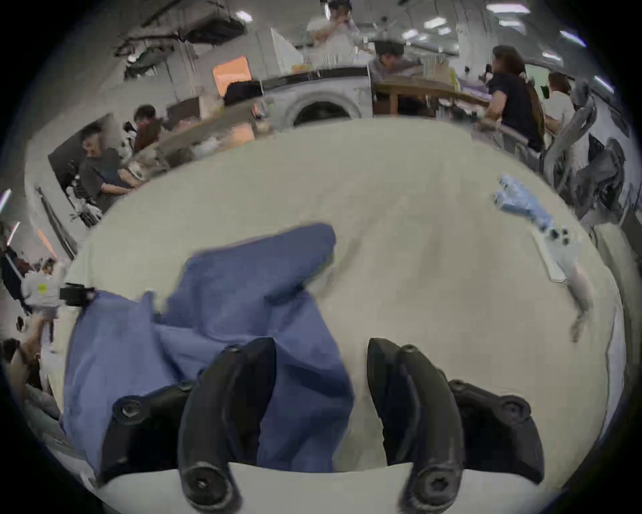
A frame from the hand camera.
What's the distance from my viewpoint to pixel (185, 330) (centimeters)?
The depth is 16.8 cm.
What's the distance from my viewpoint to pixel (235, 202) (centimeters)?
The depth is 24.8 cm.
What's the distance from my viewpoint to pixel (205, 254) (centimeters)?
The depth is 18.3 cm.
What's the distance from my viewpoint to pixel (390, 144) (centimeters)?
The depth is 30.3 cm.
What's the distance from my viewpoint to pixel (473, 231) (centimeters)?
The depth is 14.9 cm.
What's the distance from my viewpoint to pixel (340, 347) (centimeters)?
The depth is 11.2 cm.
